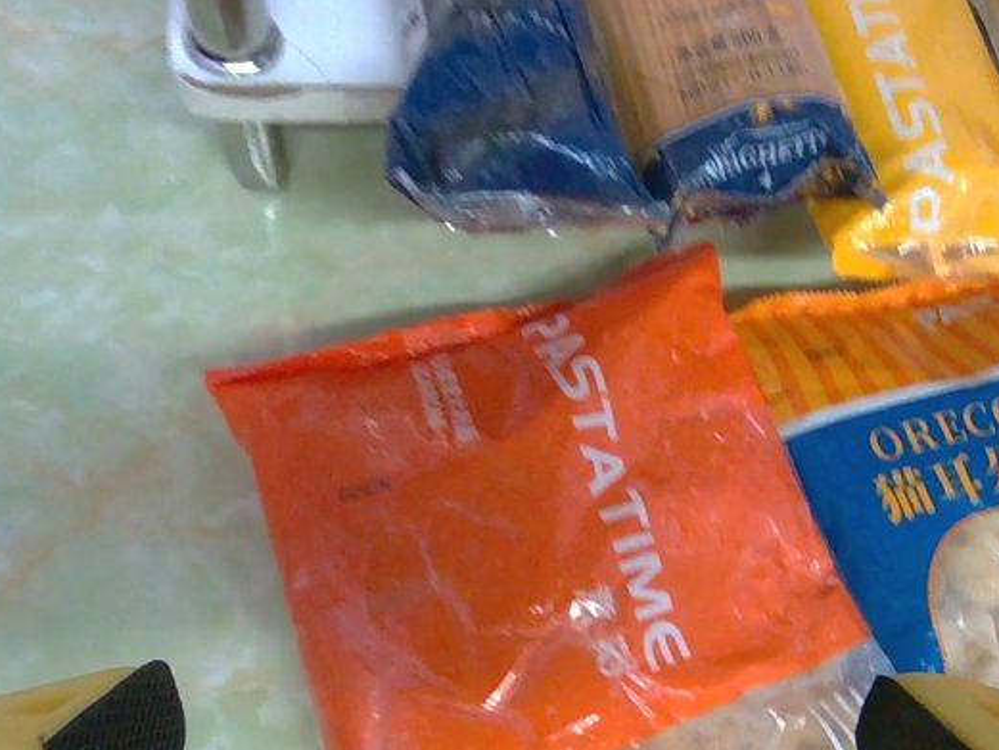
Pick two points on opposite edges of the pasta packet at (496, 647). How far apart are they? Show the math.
Real size ~ 17.2 cm
Opposite edges: (316, 701), (825, 549)
Size in pixels = sqrt((825 - 316)**2 + (701 - 549)**2) = 531 px
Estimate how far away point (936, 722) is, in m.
0.08
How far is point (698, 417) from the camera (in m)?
0.25
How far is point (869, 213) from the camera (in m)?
0.24
